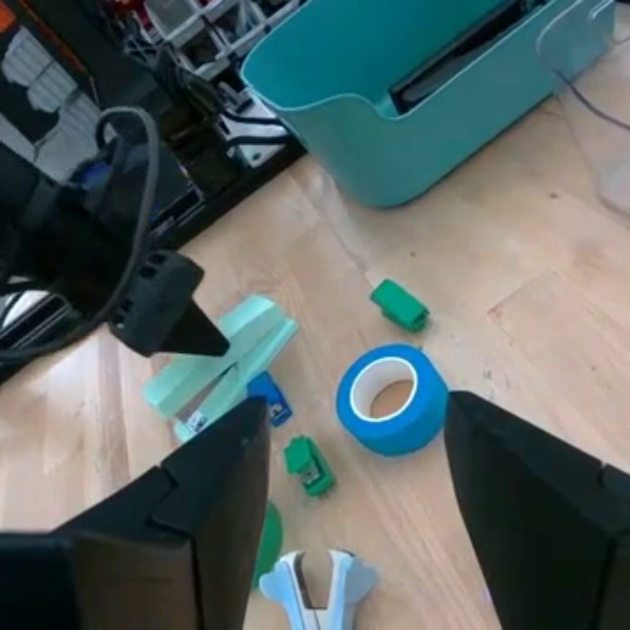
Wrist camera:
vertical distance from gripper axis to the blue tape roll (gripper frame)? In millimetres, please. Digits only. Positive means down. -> +112
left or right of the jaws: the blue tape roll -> right
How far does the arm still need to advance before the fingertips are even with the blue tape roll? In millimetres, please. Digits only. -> 173
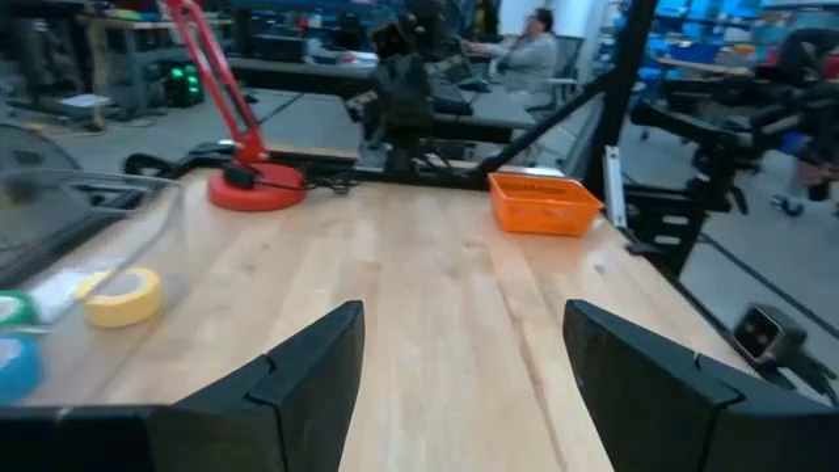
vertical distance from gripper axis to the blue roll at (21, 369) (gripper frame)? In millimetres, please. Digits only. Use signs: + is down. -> +134
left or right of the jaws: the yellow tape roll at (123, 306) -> left
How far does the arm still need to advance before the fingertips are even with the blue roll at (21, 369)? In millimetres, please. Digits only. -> 154
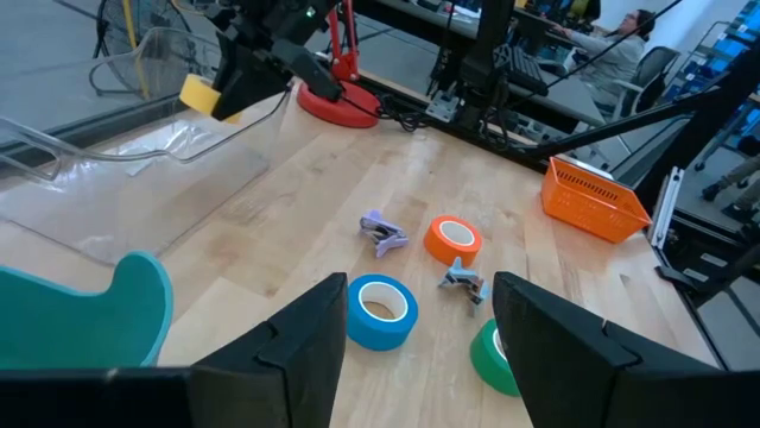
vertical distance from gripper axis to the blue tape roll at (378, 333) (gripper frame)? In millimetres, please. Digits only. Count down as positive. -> +130
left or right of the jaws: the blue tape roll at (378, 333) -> left
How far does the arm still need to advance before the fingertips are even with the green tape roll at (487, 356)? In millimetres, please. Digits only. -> 161
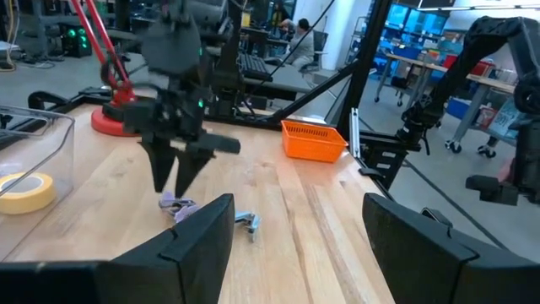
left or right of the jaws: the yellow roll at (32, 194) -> left
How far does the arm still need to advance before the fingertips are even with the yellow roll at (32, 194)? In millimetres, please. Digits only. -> 213
